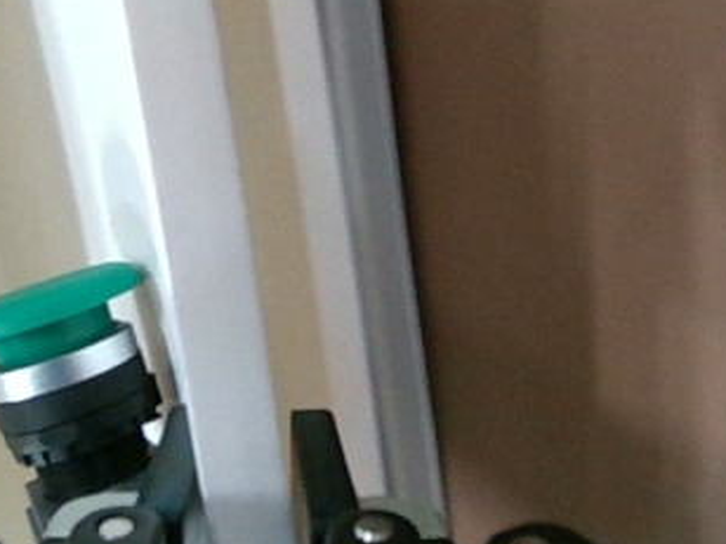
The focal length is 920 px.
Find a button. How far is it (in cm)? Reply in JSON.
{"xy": [48, 321], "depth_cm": 15.6}
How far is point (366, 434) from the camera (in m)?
0.253
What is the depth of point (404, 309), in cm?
25.0
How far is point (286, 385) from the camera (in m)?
0.266
